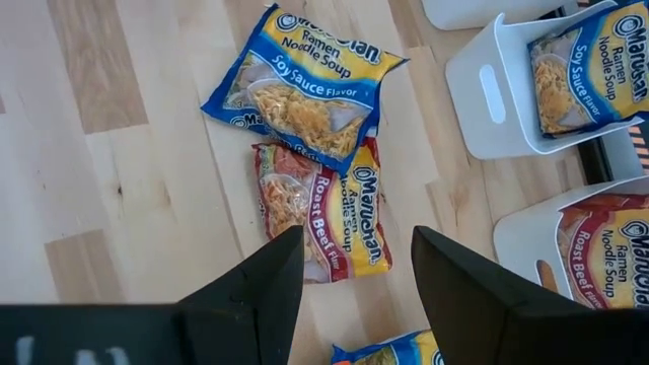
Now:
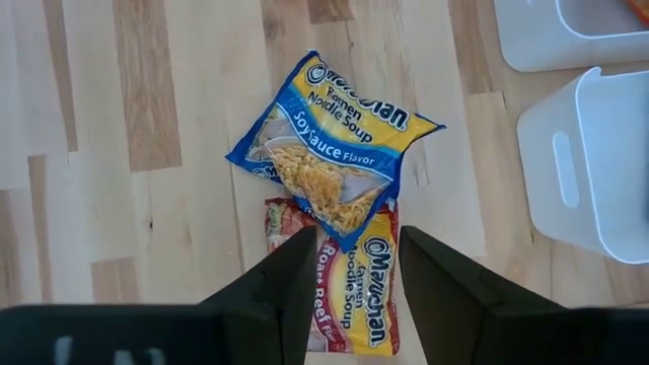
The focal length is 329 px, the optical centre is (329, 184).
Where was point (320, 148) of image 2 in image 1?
[304, 86]
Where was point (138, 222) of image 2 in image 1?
[103, 189]
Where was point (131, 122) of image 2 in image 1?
[77, 78]
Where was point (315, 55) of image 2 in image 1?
[278, 7]
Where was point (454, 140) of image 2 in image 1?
[401, 86]
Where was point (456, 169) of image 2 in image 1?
[407, 110]
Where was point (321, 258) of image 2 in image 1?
[318, 188]
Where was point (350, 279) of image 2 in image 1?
[345, 206]
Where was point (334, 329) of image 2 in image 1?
[338, 253]
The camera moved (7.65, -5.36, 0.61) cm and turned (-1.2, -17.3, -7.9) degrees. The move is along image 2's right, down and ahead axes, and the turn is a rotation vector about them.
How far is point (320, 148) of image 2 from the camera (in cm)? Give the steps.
Match in image 1: (304, 86)
Lens distortion: small
Without the rotation = (304, 86) rotated by (1.2, 17.3, 7.9) degrees = (419, 80)
Shift in x = 419 − 320 = 99 px
Pixels from centre = 419 − 329 = 90 px
Depth = (focal length × move right − pixels from centre × move ahead) / shift = (329 × 7.65 − 90 × 0.61) / 99 = (2516.85 − 54.9) / 99 = 2461.95 / 99 = 24.9 cm
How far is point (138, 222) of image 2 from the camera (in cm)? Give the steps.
Match in image 1: (103, 189)
Lens distortion: small
Without the rotation = (103, 189) rotated by (1.2, 17.3, 7.9) degrees = (229, 161)
Shift in x = 229 − 138 = 91 px
Pixels from centre = 229 − 329 = -100 px
Depth = (focal length × move right − pixels from centre × move ahead) / shift = (329 × 7.65 − (-100) × 0.61) / 91 = (2516.85 − (-61)) / 91 = 2577.85 / 91 = 28.3 cm
